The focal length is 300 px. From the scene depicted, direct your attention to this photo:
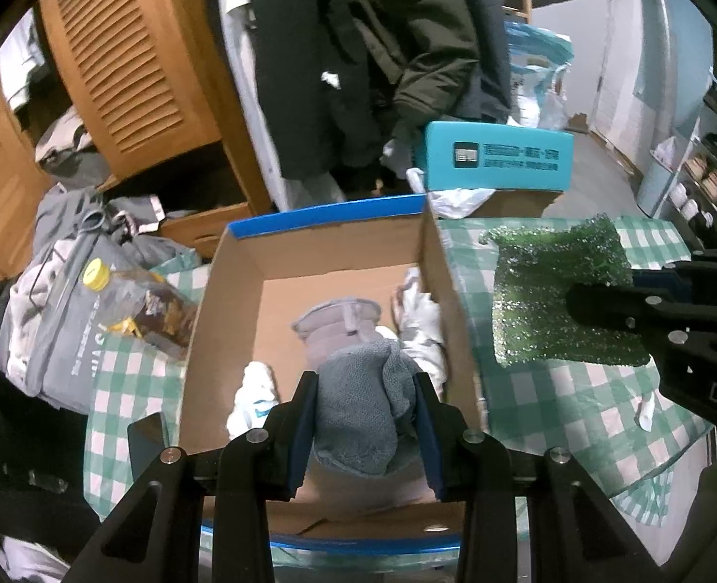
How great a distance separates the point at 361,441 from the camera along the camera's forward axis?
0.297 feet

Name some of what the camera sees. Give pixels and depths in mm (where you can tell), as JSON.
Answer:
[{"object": "open cardboard box", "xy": [230, 325], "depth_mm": 299}, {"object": "wooden cabinet", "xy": [133, 73]}, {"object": "pale grey garment", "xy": [336, 325], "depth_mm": 271}, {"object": "teal carton", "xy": [496, 158], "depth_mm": 487}, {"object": "grey-blue cloth", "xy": [360, 407], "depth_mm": 95}]

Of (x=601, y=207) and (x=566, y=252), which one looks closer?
(x=566, y=252)

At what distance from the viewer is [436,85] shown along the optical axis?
1.342 ft

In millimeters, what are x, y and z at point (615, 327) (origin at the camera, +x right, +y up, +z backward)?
(103, -13, -85)

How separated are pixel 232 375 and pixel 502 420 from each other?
0.28 m

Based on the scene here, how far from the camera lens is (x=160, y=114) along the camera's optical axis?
1.604ft

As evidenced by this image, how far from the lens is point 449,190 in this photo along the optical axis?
531 millimetres

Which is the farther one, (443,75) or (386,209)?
(443,75)

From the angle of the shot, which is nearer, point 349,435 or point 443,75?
point 349,435

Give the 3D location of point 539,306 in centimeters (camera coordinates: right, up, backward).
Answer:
(8.3, -0.6, -11.7)

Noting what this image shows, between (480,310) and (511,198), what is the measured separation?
1.238 ft

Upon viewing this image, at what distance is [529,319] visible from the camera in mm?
122

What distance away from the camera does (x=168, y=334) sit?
0.28 m

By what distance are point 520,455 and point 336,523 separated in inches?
9.03

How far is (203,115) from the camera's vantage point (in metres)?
0.52

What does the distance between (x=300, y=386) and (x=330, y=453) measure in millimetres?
27

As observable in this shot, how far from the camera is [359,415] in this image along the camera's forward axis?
0.306ft
